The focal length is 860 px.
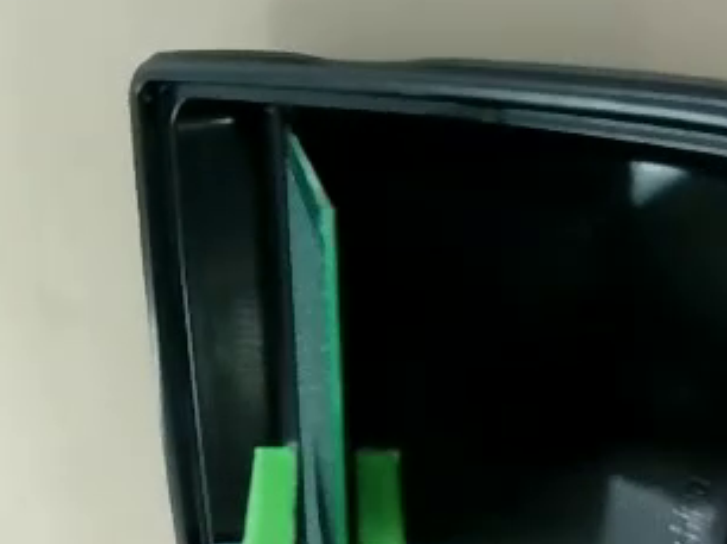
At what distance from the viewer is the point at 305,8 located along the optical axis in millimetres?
174

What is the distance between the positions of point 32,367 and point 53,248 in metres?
0.07

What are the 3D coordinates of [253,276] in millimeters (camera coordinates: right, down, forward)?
(-25, 1, 193)

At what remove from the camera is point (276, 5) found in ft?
0.59

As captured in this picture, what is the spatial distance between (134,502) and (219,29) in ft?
0.58

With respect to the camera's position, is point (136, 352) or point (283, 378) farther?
point (136, 352)

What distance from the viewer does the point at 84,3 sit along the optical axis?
230 mm

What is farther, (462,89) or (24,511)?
(24,511)

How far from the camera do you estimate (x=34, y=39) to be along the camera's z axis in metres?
0.26

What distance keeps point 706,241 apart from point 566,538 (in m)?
0.07

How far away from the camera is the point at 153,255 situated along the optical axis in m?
0.18

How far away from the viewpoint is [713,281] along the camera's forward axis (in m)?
0.13

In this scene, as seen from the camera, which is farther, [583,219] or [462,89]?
[583,219]

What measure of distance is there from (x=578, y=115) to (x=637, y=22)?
32 mm

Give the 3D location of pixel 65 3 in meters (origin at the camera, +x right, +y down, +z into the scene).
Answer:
(-0.089, -0.082, 0.237)

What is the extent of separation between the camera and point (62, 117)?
0.834ft

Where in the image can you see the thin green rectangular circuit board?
[317,367]

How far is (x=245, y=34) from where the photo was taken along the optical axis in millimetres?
189
